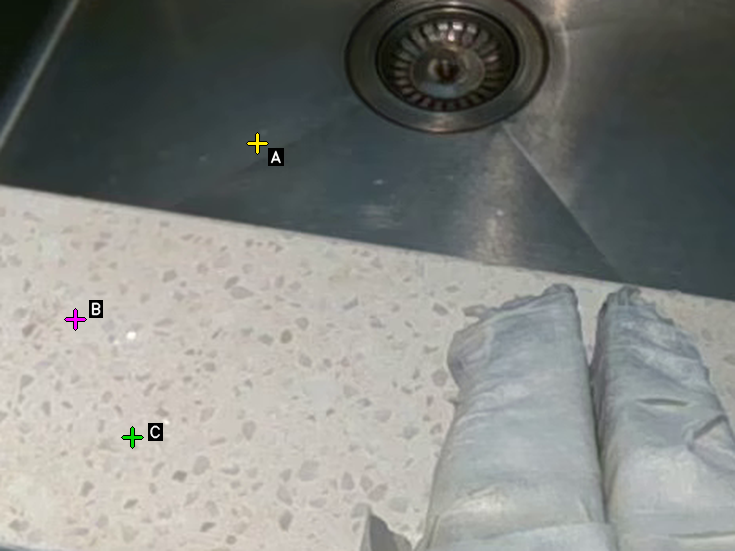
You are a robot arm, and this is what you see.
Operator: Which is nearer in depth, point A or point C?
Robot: point C
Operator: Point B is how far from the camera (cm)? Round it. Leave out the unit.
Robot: 27
